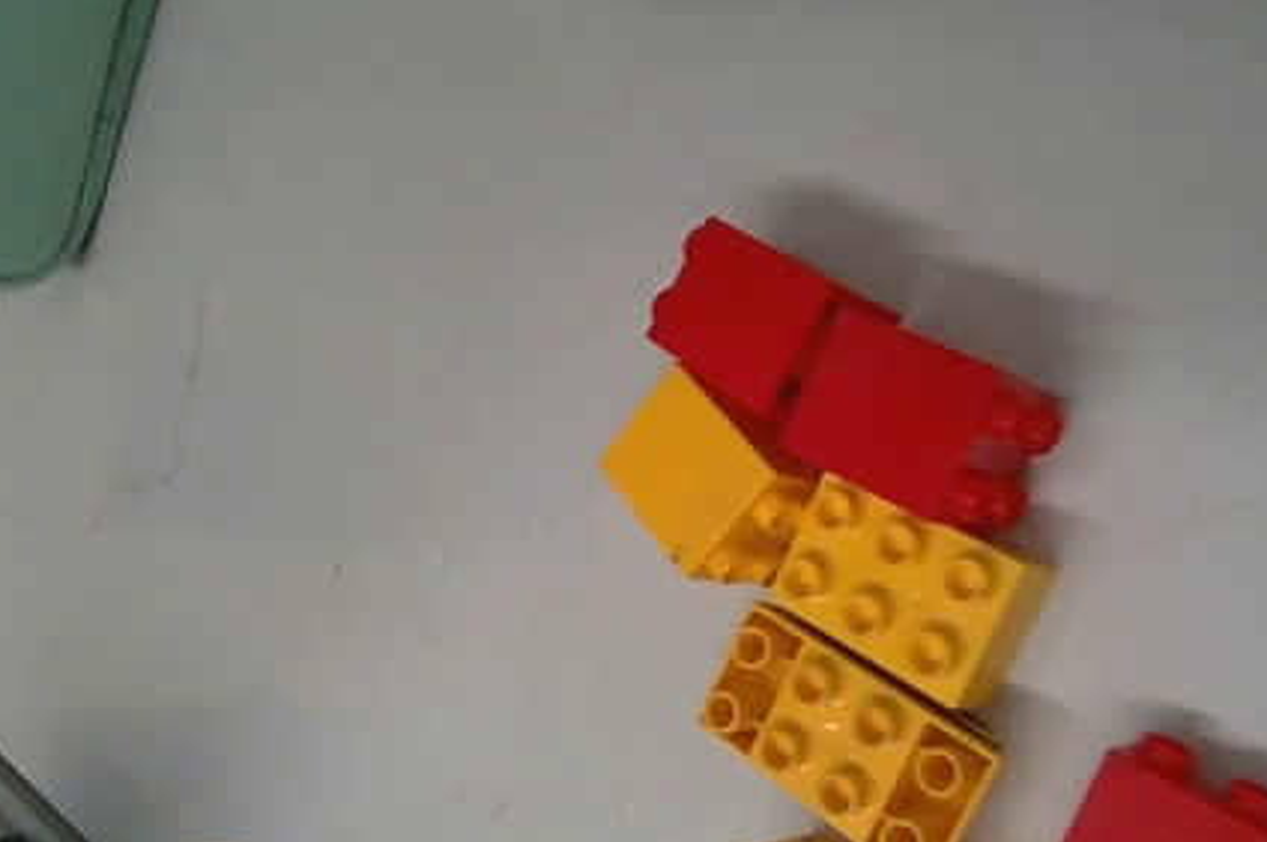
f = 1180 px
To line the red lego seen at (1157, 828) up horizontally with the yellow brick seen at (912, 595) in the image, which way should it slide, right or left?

Left.

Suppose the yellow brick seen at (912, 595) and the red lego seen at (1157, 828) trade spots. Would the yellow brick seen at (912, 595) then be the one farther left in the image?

No.

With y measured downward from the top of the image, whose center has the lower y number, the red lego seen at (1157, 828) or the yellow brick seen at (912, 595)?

The yellow brick.

